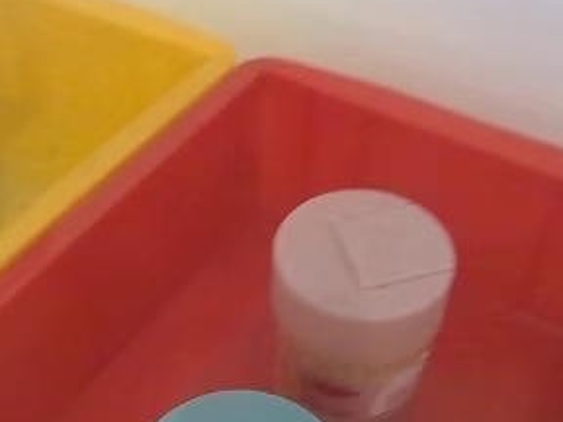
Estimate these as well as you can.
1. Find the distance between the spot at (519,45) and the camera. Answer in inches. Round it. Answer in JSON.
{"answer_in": 13}
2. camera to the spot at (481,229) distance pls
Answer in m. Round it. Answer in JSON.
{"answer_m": 0.32}
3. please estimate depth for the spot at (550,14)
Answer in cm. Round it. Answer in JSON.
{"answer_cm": 33}
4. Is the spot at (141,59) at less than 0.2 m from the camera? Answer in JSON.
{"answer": false}
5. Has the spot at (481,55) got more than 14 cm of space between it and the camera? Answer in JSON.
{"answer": true}
